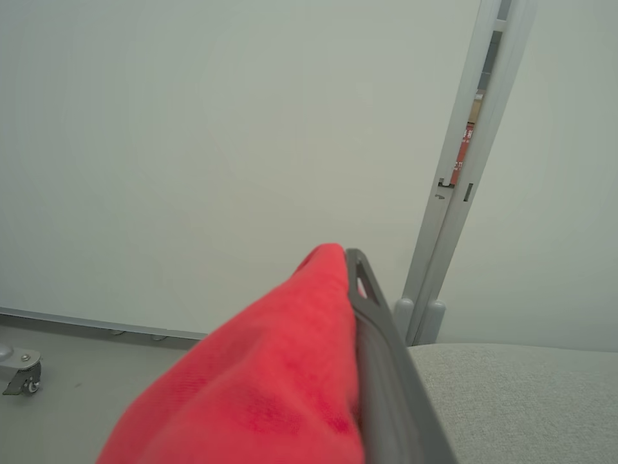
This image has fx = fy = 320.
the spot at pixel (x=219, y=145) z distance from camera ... 0.583 metres
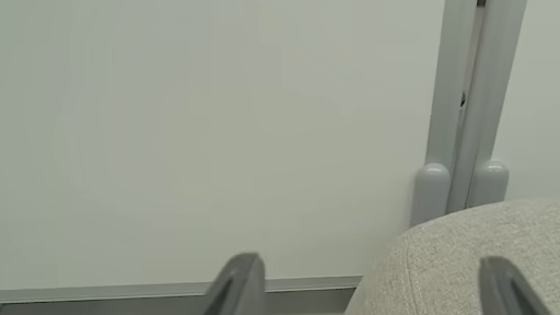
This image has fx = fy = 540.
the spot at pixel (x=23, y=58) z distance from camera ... 0.572 metres
